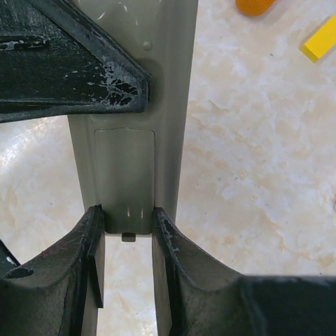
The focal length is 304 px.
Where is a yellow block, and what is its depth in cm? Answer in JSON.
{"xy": [325, 37], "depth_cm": 34.7}
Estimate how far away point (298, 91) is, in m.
0.357
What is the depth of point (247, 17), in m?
0.366
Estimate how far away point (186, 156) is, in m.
0.363
